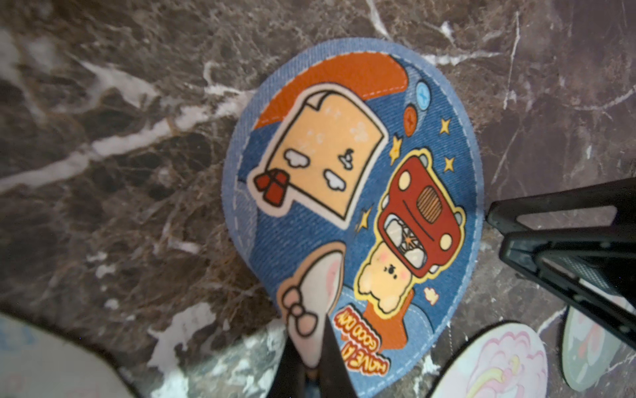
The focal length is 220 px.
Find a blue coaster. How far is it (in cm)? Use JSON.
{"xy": [348, 213], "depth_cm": 8.4}
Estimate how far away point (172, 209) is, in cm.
8.4
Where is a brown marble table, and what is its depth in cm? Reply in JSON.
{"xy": [102, 172], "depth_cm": 7.5}
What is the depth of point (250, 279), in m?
0.098
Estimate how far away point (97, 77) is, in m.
0.071
